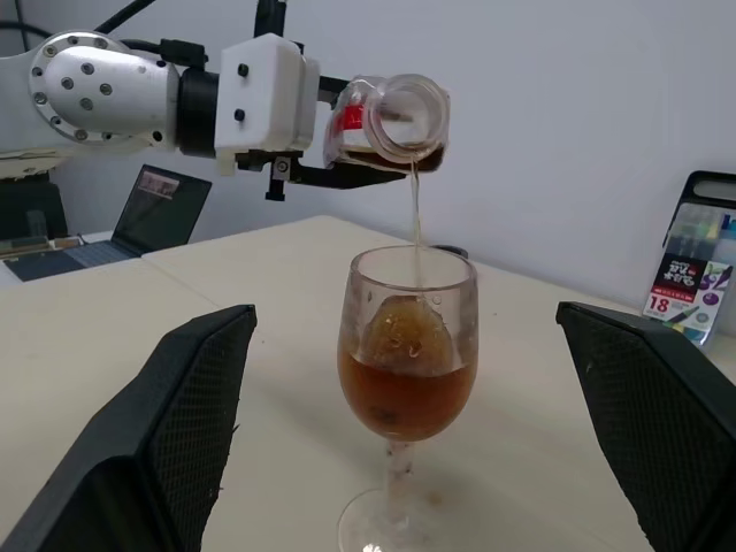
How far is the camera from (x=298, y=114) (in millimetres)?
209

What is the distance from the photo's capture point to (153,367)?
0.071 meters

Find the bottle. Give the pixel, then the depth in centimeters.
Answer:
(386, 122), 20.6 centimeters

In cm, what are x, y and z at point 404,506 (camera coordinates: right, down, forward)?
(2.6, 14.1, 27.8)

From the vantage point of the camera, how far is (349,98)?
0.221 meters

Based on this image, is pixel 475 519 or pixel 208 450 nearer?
pixel 208 450

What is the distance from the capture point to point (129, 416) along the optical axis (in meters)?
0.062

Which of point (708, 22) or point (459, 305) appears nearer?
point (459, 305)

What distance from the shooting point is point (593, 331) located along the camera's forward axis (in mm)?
89

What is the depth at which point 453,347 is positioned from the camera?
211mm

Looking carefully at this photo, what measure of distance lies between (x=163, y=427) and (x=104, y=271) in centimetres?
67.2

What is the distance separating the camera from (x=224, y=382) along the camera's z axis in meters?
0.084

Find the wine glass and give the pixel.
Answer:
(405, 380)

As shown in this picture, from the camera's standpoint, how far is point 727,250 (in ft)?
1.540

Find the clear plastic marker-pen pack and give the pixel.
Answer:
(694, 288)

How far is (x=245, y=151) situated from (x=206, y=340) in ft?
0.529

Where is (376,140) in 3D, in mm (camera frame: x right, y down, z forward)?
(7, -63, 211)

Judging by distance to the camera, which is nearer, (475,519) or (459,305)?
(459,305)

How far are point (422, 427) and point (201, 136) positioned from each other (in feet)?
0.634

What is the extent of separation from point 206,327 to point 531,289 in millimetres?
600
